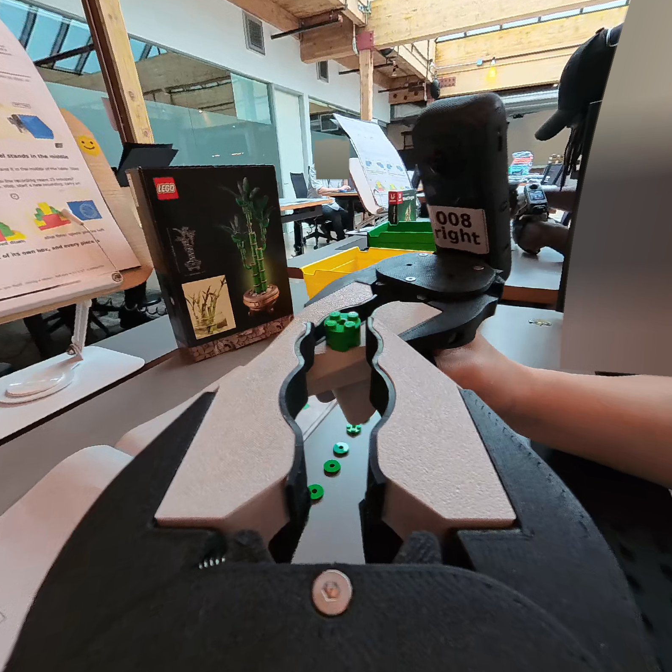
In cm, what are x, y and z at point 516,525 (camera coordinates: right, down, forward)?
(3.3, 3.5, 6.0)

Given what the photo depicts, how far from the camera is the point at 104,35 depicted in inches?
100.53

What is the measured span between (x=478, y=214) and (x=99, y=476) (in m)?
0.356

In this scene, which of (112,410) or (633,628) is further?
(112,410)

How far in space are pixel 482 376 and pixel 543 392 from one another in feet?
0.249

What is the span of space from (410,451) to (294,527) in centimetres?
22.9

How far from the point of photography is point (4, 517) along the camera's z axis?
278 millimetres

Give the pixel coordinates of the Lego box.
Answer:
(217, 255)

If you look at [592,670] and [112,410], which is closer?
[592,670]

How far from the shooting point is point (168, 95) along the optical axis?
14.789 ft

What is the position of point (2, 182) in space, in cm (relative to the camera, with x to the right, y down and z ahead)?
(-36.1, -16.4, 38.8)

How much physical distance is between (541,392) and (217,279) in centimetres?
43.8

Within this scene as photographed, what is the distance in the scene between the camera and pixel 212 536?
0.198 feet

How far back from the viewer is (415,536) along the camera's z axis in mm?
58

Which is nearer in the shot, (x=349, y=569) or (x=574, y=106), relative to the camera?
(x=349, y=569)

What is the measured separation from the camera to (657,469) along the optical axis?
0.807ft

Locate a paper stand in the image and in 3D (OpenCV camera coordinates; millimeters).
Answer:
(1, 167), at (-362, -181, 389)

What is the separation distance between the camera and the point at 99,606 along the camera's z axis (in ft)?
0.167

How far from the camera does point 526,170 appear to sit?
492.8 centimetres
